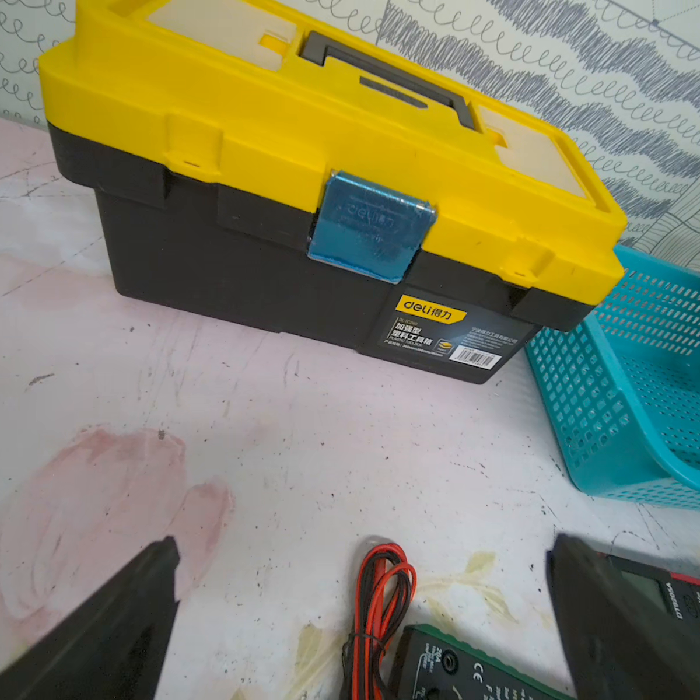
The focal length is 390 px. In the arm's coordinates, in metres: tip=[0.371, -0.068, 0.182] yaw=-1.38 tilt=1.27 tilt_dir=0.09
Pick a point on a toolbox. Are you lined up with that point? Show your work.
Toolbox: at (328, 198)
Where the gripper would land, going straight down: (272, 668)
Offset right in the image ≈ -0.020 m, after correcting for the viewing angle (in raw pixels, the point is right of the landing spot)
Offset up in the image ≈ 0.178 m
Image right, in the arm's axes = (cos(yaw), sin(yaw)) = (cos(-1.38), sin(-1.38)) = (0.190, -0.982)
Image up, in the arm's axes = (-sin(yaw), cos(yaw)) = (0.982, 0.190)
Move = offset right · image right + offset up · image up = -0.020 · (0.190, -0.982) + 0.178 · (0.982, 0.190) = (0.171, 0.053) m
Goal = tip + move = (0.371, -0.068) + (0.171, 0.053) = (0.542, -0.015) m
Length of the move = √(0.171² + 0.053²) = 0.179 m
Lined up (within 0.02 m)? 0.179 ≥ 0.02, so no
